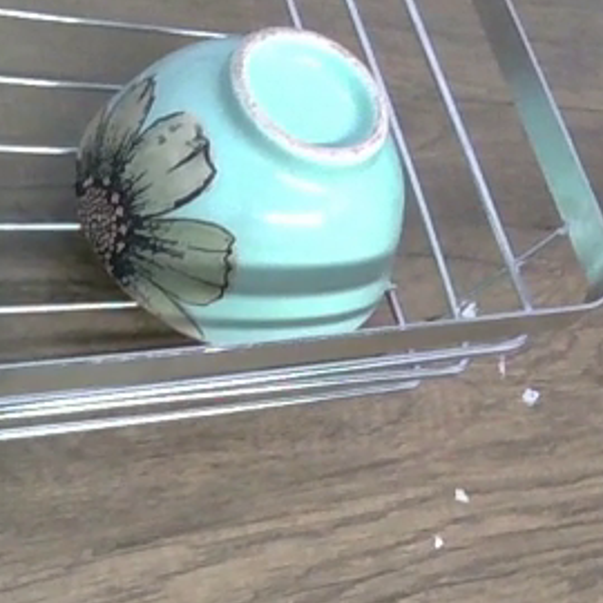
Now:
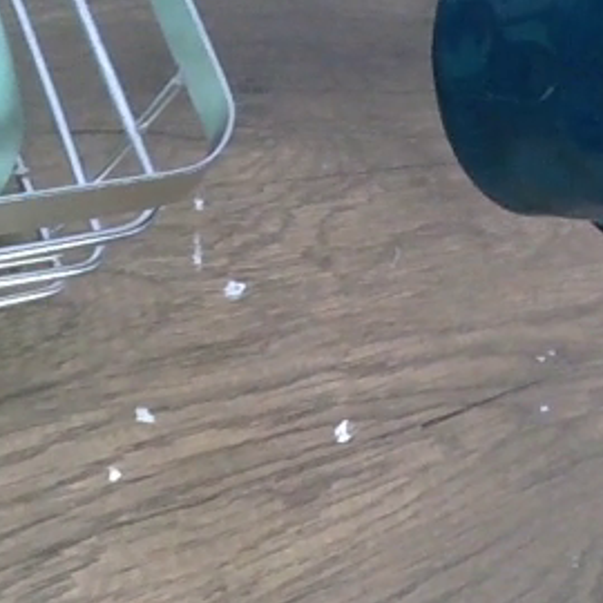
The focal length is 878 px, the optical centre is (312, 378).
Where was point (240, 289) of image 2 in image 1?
[534, 396]
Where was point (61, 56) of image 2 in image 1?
hidden
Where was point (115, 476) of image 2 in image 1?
[438, 544]
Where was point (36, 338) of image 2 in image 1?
[382, 421]
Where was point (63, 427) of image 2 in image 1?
[400, 498]
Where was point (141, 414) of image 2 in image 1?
[459, 494]
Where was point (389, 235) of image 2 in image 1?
out of view
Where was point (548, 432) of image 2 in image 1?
out of view
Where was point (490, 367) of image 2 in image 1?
out of view
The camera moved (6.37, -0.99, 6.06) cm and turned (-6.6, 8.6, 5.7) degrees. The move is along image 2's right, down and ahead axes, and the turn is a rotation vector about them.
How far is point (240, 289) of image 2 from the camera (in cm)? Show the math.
Same point in image 1: (534, 396)
Lens distortion: small
Corrected for the turn = (534, 396) rotated by (6.6, -8.6, -5.7) degrees = (395, 280)
Parallax in x = 395 - 240 = 155 px
Pixels from centre = 395 - 312 = 83 px
Depth = (focal length * move right - pixels from centre * move ahead) / parallax = (878 * 6.37 - 83 * 6.06) / 155 = (5592.86 - 502.98) / 155 = 5089.88 / 155 = 32.8 cm
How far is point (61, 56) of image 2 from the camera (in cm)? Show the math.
Same point in image 1: hidden, so can't triangulate
Depth by eye: about 32.4 cm
